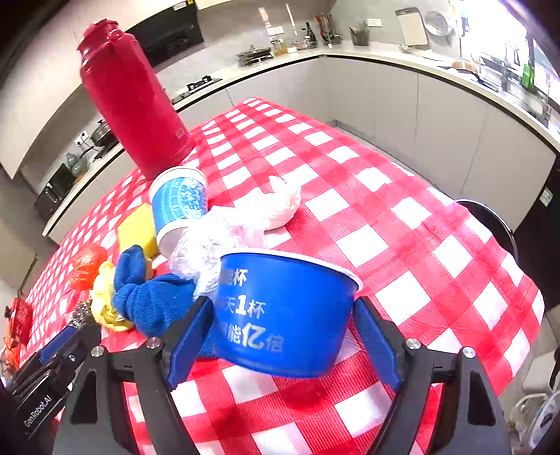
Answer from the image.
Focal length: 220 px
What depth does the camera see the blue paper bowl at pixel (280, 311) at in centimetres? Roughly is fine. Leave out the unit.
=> 8
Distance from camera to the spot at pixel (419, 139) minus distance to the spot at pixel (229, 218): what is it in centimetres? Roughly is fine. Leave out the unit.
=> 91
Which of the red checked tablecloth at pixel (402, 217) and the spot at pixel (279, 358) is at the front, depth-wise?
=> spot at pixel (279, 358)
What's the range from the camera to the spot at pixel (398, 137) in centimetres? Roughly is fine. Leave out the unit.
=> 124
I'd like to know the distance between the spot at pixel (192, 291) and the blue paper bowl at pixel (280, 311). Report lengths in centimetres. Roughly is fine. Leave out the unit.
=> 12
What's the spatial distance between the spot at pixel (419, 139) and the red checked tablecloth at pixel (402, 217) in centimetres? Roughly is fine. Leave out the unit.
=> 135
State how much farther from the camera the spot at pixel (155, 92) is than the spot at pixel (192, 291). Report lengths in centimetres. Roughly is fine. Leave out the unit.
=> 8
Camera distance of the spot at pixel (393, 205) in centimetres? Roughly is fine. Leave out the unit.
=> 18
